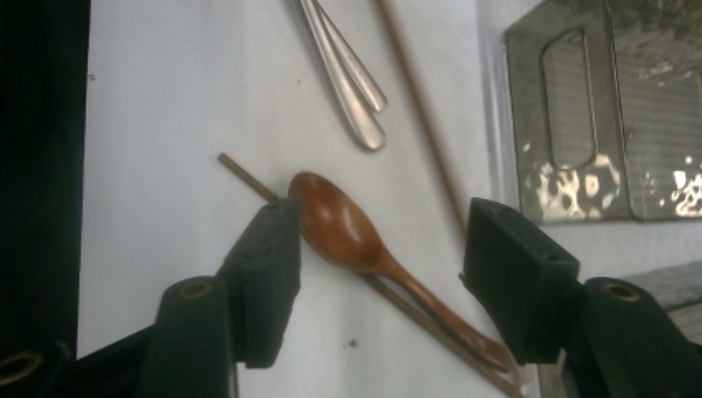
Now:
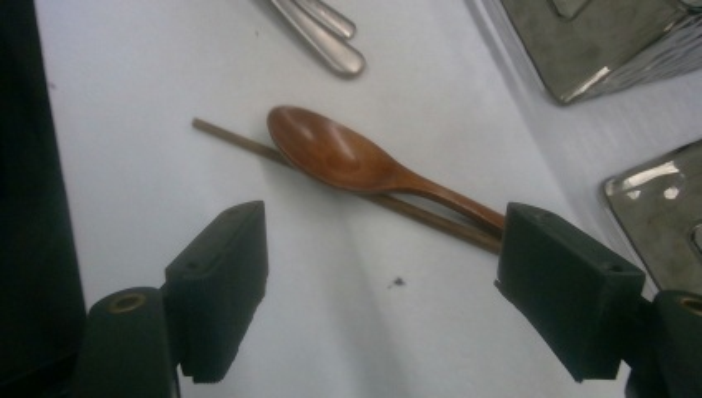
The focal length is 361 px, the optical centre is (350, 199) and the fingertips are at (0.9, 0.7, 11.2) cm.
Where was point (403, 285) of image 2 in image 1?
[355, 347]
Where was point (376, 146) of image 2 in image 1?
[371, 224]
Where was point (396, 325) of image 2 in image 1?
[340, 379]
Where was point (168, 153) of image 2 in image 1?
[188, 178]
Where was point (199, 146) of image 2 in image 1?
[218, 179]
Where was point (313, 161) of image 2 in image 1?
[319, 231]
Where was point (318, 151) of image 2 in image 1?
[326, 221]
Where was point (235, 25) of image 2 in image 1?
[281, 67]
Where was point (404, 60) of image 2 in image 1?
[418, 146]
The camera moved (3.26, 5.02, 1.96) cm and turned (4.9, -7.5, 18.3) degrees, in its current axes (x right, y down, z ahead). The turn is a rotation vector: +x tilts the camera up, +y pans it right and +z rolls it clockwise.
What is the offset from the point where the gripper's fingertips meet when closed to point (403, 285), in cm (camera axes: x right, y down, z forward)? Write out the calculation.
Same point in image 1: (355, 347)
Lens distortion: small
Corrected for the turn = (355, 347) rotated by (-4.9, 7.5, -18.3) degrees = (457, 370)
Disparity in y = 370 - 285 = 85 px
Pixels from centre = 370 - 199 = 171 px
Depth = (focal length · move down - pixels from centre · move ahead) / disparity = (361 · 5.02 - 171 · 1.96) / 85 = (1812.22 - 335.16) / 85 = 1477.06 / 85 = 17.4 cm
Right of the camera = (x - centre x) · depth / focal length = (403 - 350) · 17.4 / 361 = 2.6 cm
Down from the camera = (y - centre y) · depth / focal length = (285 - 199) · 17.4 / 361 = 4.1 cm
From the fingertips = (right, down, depth) - fingertips = (2.6, 4.1, 17.4) - (0.9, 0.7, 11.2) = (1.7, 3.4, 6.2) cm
If I closed now, would that point be between the fingertips? no
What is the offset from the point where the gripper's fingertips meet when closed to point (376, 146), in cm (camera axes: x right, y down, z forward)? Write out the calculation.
Same point in image 1: (371, 224)
Lens distortion: small
Corrected for the turn = (371, 224) rotated by (-4.9, 7.5, -18.3) degrees = (431, 240)
Disparity in y = 240 - 146 = 94 px
Pixels from centre = 240 - 199 = 41 px
Depth = (focal length · move down - pixels from centre · move ahead) / disparity = (361 · 5.02 - 41 · 1.96) / 94 = (1812.22 - 80.36) / 94 = 1731.86 / 94 = 18.4 cm
Right of the camera = (x - centre x) · depth / focal length = (376 - 350) · 18.4 / 361 = 1.3 cm
Down from the camera = (y - centre y) · depth / focal length = (146 - 199) · 18.4 / 361 = -2.7 cm
From the fingertips = (right, down, depth) - fingertips = (1.3, -2.7, 18.4) - (0.9, 0.7, 11.2) = (0.4, -3.4, 7.2) cm
If I closed now, would that point be between the fingertips? no
